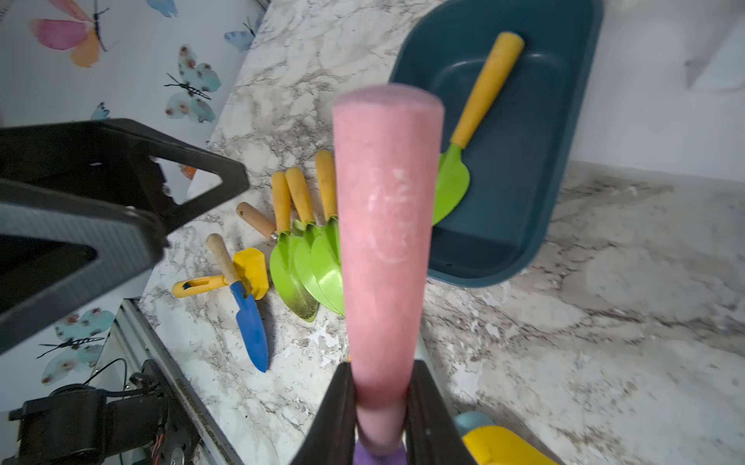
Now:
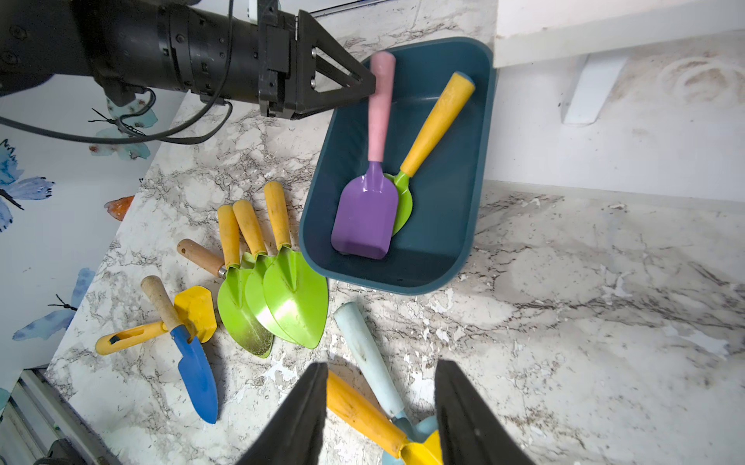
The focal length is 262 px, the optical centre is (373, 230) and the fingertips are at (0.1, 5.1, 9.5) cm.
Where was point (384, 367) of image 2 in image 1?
[425, 352]
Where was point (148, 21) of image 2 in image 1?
out of view
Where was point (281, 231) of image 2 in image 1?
[330, 202]
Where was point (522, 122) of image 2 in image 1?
[627, 87]
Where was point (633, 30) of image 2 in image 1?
out of view
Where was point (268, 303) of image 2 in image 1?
[315, 272]
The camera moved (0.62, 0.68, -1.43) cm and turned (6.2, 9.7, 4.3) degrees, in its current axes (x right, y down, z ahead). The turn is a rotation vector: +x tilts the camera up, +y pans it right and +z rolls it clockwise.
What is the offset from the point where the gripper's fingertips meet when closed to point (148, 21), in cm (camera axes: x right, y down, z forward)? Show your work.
Match in image 1: out of view, so can't triangulate
Depth by eye ≈ 16.3 cm
Right of the camera ≈ -14.1 cm
Down from the camera ≈ -12.2 cm
From the fingertips = (right, down, depth) − fingertips = (-14.1, -12.2, 16.3) − (0.1, 5.1, 9.5) = (-14.2, -17.3, 6.8) cm
Would the fingertips close on that exact spot? no
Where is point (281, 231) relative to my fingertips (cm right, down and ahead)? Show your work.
Match in image 1: (330, 202)
Lens distortion: small
Without the rotation = (330, 202) rotated by (-6.2, -9.7, -4.3) degrees = (282, 235)
Shift in y = 235 − 231 = 4 px, too small to triangulate
Depth by eye ≈ 32.1 cm
Right of the camera = (x − centre x) × depth ÷ focal length = (281 − 373) × 32.1 ÷ 262 = -11.3 cm
Down from the camera = (y − centre y) × depth ÷ focal length = (231 − 230) × 32.1 ÷ 262 = 0.1 cm
From the fingertips = (right, down, depth) − fingertips = (-11.3, 0.1, 32.1) − (0.1, 5.1, 9.5) = (-11.4, -5.0, 22.6) cm
Would the fingertips close on that exact spot? no
